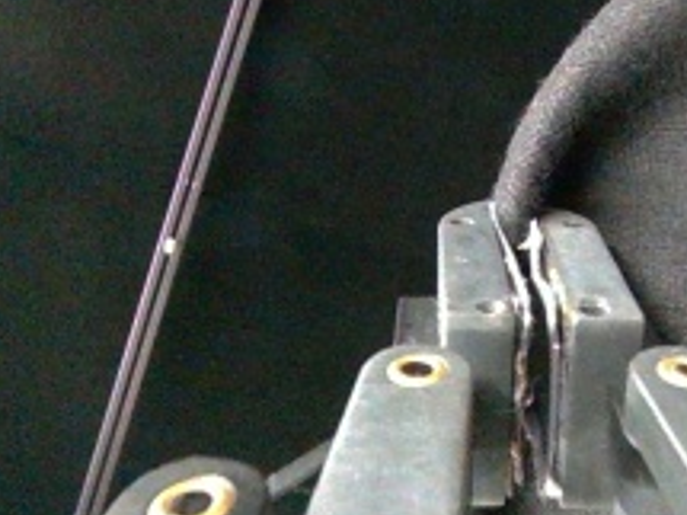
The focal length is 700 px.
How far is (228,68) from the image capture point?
3.544 ft

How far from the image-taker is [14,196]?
112.5 centimetres

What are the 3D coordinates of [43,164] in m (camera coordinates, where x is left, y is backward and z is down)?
(0.445, -1.115, -0.142)

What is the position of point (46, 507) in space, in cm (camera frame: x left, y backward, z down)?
(49.2, -128.2, 41.8)

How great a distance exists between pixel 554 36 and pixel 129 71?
0.678m

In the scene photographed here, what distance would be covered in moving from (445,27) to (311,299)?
50.6cm

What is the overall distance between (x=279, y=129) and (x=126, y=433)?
0.572 meters

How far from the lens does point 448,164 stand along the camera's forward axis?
116.4cm

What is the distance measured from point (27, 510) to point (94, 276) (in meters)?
0.430

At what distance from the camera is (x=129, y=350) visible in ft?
3.922

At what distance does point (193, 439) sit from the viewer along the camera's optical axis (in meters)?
1.267

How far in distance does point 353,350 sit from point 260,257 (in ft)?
0.761

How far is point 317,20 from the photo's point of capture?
1083 mm

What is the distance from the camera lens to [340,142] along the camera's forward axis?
1.140 metres

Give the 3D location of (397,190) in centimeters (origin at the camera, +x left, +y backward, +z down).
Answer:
(-9.4, -117.0, -11.4)

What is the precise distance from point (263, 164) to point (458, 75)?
350 millimetres

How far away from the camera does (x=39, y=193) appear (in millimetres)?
1127

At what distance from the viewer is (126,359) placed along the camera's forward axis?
3.934 feet
